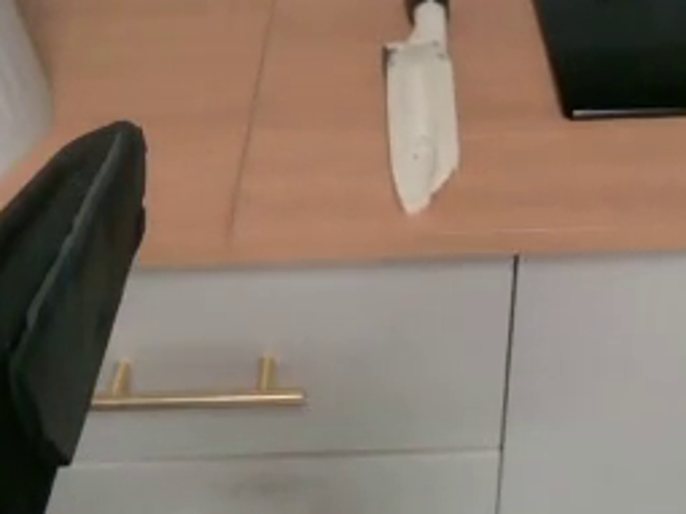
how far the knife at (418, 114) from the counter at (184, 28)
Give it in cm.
20.9 cm
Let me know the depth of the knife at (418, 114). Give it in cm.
51.8 cm
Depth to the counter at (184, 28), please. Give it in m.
0.628 m
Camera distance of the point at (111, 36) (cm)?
62.4 cm
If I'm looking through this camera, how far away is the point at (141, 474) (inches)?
27.5 in
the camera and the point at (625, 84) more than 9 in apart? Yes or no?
yes
